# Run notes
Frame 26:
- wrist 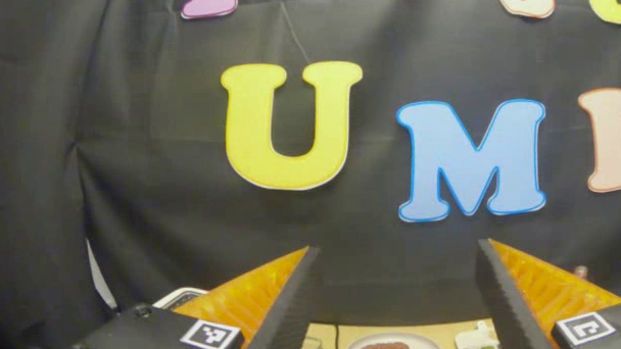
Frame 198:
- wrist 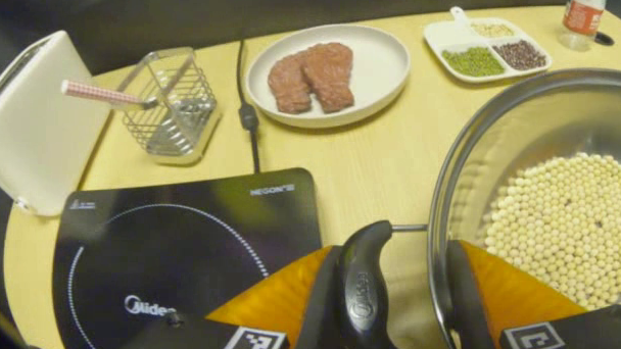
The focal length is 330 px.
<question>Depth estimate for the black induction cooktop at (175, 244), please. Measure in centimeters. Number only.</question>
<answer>25.0</answer>
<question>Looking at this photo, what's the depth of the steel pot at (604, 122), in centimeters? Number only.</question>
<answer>18.0</answer>
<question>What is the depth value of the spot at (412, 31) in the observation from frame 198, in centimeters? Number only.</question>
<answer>47.1</answer>
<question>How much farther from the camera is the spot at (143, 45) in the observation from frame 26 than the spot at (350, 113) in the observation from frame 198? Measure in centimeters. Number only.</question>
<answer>49.4</answer>
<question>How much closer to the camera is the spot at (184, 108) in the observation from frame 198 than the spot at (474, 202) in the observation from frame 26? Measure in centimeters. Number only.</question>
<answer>36.1</answer>
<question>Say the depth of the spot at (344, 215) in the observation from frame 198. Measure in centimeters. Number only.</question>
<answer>30.2</answer>
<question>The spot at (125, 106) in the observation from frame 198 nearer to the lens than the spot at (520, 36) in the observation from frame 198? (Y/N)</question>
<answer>Y</answer>
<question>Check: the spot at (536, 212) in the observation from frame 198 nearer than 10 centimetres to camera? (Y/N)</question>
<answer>N</answer>
